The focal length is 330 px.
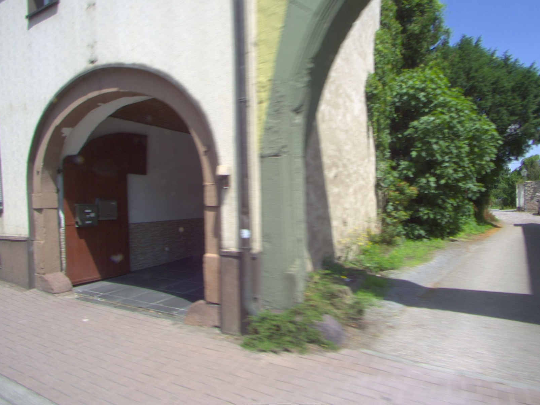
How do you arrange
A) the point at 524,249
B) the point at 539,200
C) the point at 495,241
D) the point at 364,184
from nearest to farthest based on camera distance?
the point at 364,184
the point at 524,249
the point at 495,241
the point at 539,200

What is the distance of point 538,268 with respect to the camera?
5945 mm

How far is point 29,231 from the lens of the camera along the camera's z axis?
5834 mm

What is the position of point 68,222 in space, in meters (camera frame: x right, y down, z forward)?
(-3.62, 0.36, 6.11)

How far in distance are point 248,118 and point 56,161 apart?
422cm

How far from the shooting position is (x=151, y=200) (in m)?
7.85

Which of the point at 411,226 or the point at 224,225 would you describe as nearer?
the point at 224,225

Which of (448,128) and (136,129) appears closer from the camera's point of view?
(136,129)

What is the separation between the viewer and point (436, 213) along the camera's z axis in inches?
370

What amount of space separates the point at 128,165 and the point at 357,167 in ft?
16.0

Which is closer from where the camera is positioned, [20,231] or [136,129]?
[20,231]

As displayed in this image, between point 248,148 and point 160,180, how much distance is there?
17.3 feet

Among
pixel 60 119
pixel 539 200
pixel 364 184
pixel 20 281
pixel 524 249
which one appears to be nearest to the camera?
pixel 60 119

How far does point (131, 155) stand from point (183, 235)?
2.36 m

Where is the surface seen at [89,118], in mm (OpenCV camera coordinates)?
(-3027, -1357, 5733)

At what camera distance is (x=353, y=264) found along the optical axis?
5.93 m

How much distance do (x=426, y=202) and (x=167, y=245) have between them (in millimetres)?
7353

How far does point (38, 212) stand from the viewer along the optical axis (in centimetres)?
586

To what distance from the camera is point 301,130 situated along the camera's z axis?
3.44 metres

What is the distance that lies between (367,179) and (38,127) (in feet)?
21.3

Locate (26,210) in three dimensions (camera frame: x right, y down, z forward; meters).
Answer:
(-4.21, 0.14, 5.92)

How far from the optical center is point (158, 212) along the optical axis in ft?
26.2

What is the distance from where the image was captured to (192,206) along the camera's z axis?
8917 millimetres
